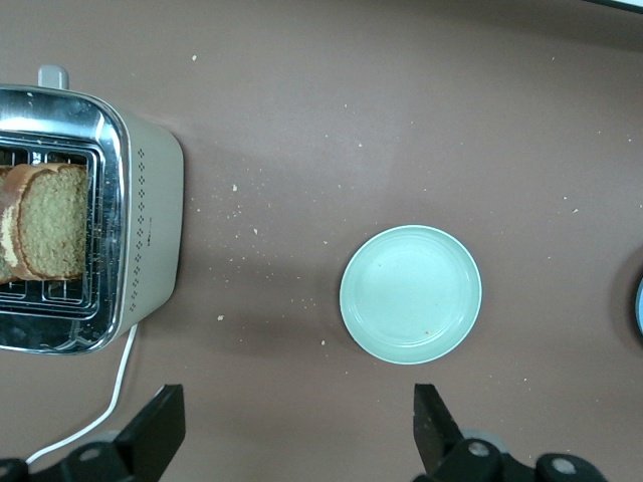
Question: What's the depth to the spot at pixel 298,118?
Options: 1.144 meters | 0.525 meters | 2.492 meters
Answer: 0.525 meters

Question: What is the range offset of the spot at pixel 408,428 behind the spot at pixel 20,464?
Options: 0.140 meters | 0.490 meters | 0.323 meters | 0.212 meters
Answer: 0.490 meters

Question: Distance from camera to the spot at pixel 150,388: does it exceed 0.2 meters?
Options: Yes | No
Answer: Yes

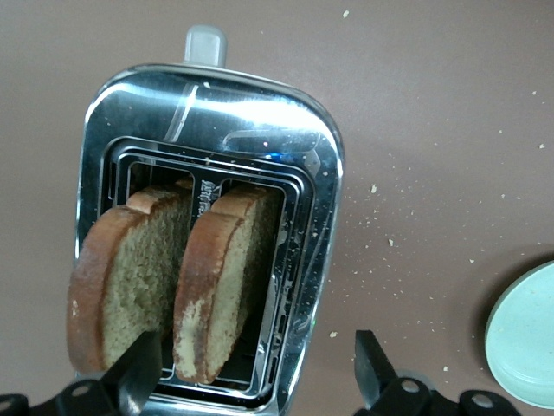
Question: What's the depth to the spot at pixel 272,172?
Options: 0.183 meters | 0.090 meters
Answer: 0.183 meters

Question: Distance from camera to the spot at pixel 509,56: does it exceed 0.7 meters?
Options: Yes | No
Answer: No

